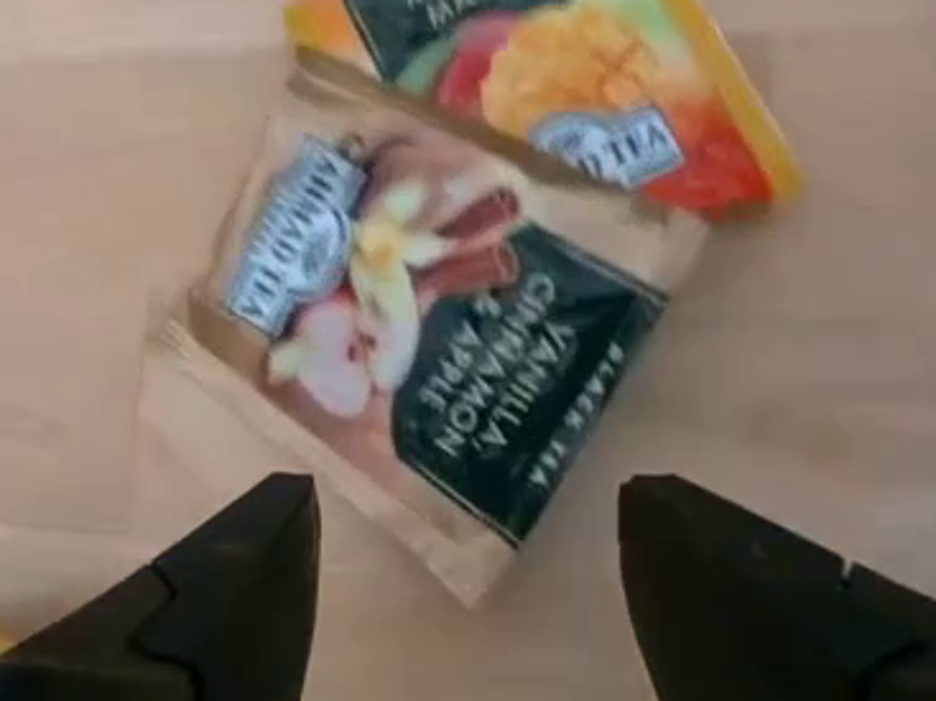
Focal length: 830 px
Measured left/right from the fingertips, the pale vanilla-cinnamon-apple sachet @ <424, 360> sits 0.5 cm left.
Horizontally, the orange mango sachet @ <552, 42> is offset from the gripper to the right.
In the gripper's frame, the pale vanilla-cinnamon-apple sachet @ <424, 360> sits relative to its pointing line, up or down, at 1.1 cm up.
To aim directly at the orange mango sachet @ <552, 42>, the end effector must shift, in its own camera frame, up.
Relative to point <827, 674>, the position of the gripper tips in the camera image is higher.
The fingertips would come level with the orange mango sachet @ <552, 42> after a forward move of 4.8 cm.
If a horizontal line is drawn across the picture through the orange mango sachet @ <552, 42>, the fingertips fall below it.
